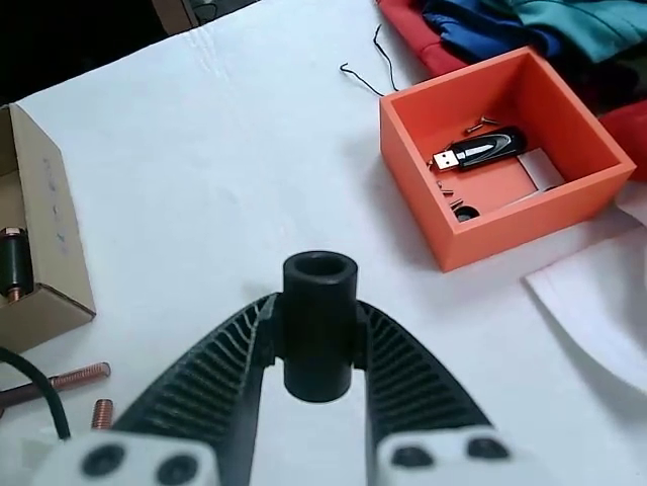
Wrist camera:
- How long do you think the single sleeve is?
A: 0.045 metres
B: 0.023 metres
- A
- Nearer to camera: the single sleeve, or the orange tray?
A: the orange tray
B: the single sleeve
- B
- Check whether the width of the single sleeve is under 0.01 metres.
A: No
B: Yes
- A
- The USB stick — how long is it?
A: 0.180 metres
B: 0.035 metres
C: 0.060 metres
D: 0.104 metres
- C
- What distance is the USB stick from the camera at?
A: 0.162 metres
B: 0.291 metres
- B
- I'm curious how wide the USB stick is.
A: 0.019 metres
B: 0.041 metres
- A
